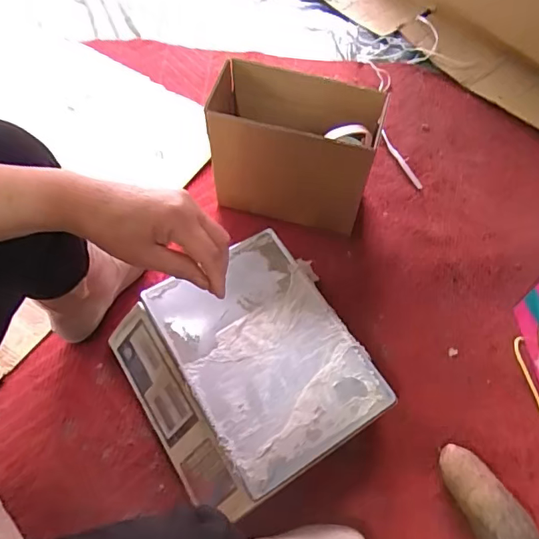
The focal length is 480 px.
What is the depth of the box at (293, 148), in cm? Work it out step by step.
Opposite edges: (204, 113), (376, 154)
Actual size ~ 30.3 cm
Apparent size = sqrt((376 - 204)**2 + (154 - 113)**2) = 177 px
Depth = focal length * actual size / apparent size = 480 * 30.3 / 177 = 82.2 cm
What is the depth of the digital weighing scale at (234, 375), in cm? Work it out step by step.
Opposite edges: (165, 279), (306, 470)
Actual size ~ 35.0 cm
Apparent size = sqrt((306 - 165)**2 + (470 - 279)**2) = 237 px
Depth = focal length * actual size / apparent size = 480 * 35.0 / 237 = 70.9 cm
